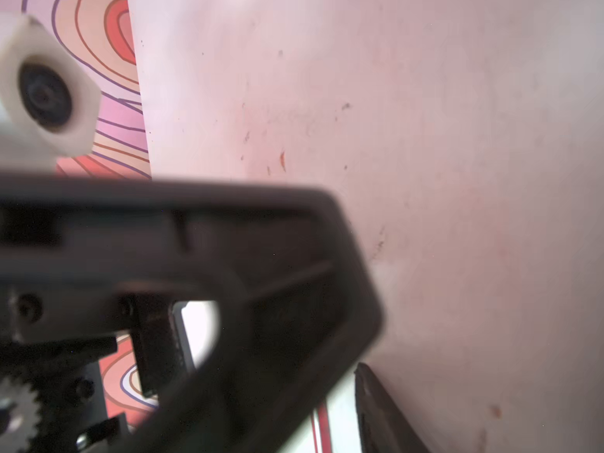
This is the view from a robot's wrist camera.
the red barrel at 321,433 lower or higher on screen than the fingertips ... lower
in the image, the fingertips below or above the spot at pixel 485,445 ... above
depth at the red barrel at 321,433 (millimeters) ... 123
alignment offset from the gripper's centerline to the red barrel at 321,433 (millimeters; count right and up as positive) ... [10, -46]
